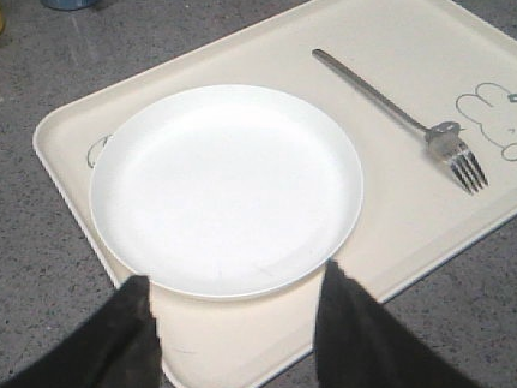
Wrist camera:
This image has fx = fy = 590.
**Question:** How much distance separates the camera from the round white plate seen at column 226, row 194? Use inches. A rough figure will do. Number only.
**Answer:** 16

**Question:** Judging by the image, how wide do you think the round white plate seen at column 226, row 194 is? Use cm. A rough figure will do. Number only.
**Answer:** 18

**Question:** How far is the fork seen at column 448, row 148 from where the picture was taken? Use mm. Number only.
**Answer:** 410

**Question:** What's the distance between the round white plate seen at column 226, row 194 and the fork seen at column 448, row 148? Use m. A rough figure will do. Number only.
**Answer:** 0.16

